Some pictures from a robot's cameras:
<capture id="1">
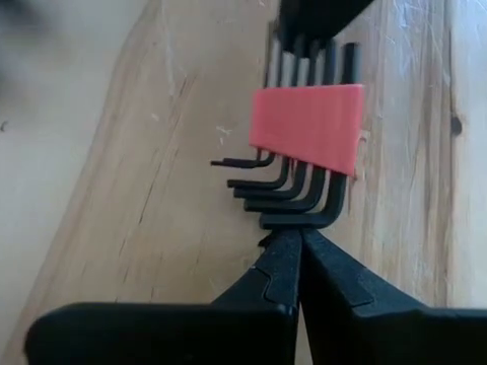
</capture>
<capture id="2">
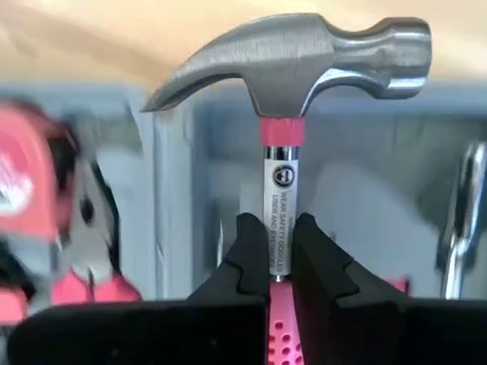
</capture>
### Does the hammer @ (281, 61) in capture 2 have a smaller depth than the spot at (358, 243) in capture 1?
Yes

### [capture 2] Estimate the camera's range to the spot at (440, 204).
Approximately 12.6 centimeters

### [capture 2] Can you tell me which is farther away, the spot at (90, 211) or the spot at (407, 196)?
The spot at (90, 211)

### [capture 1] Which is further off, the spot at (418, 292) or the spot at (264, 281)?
The spot at (418, 292)

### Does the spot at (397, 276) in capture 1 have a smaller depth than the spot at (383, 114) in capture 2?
Yes

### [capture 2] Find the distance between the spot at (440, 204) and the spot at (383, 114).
Approximately 4.2 centimeters

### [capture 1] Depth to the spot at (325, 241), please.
Approximately 8.8 centimeters

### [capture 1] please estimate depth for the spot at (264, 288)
Approximately 6.4 centimeters

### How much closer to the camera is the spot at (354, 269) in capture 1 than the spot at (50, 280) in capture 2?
10.8 centimeters

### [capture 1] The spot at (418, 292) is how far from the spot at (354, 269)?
Approximately 5.0 centimeters

